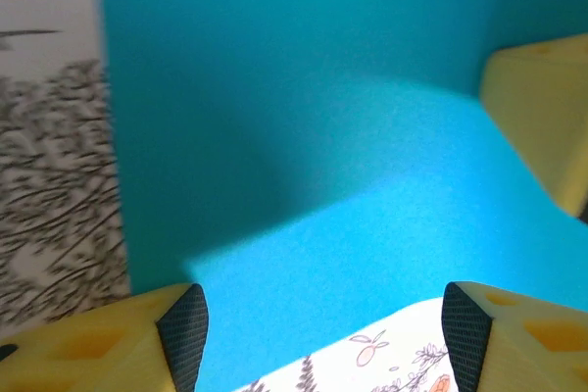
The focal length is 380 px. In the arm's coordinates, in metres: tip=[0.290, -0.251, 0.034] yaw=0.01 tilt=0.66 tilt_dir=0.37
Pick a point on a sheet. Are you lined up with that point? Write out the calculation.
Sheet: at (323, 170)
Where the gripper would land if lowered straight down: (283, 268)
Offset right in the image ≈ 0.013 m
Offset up in the image ≈ 0.027 m
Image right, in the arm's axes = (cos(yaw), sin(yaw)) = (cos(0.01), sin(0.01)) = (1.000, 0.010)
Image up, in the arm's axes = (-sin(yaw), cos(yaw)) = (-0.010, 1.000)
Move = offset right × image right + offset up × image up = 0.013 × (1.000, 0.010) + 0.027 × (-0.010, 1.000) = (0.013, 0.027) m
Goal = tip + move = (0.290, -0.251) + (0.013, 0.027) = (0.303, -0.224) m
Distance to move = √(0.013² + 0.027²) = 0.030 m
Lined up (within 0.02 m)? 0.030 ≥ 0.02, so no
